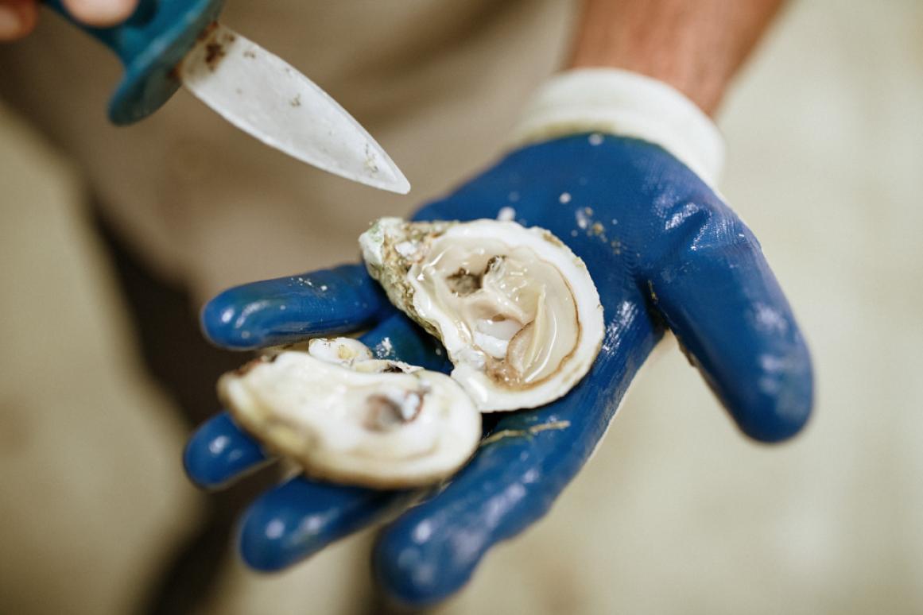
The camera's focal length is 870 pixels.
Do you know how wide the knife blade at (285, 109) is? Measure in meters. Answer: Roughly 0.023 meters.
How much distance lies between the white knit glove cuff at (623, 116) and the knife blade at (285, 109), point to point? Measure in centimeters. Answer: Somewhere around 12.4 centimeters.
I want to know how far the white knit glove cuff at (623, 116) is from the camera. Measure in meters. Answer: Roughly 0.316 meters.
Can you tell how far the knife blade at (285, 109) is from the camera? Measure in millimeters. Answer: Somewhere near 264 millimeters.
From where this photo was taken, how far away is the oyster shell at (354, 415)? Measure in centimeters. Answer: Looks like 23.7 centimeters.
